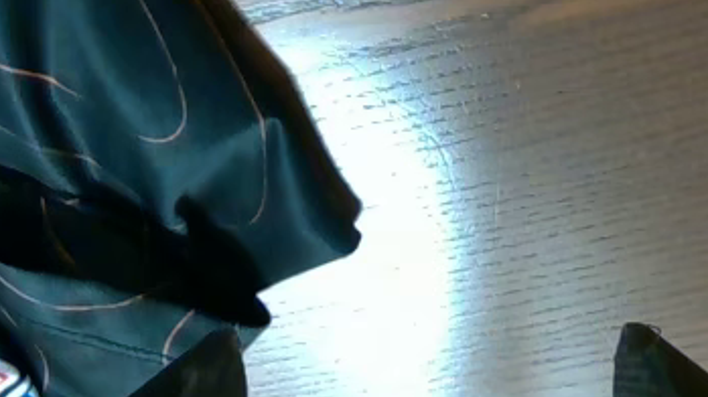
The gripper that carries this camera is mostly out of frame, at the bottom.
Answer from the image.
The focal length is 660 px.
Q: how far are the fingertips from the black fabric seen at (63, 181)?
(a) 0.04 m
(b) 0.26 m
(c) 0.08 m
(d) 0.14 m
d
